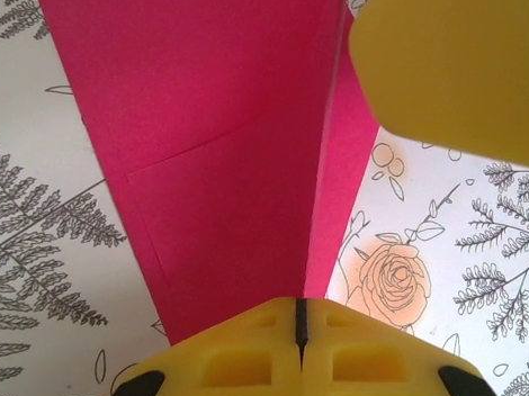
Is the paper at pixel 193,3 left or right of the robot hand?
left
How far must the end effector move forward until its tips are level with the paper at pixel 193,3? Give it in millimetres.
around 69mm
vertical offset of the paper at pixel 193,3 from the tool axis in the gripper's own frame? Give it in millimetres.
up 57mm
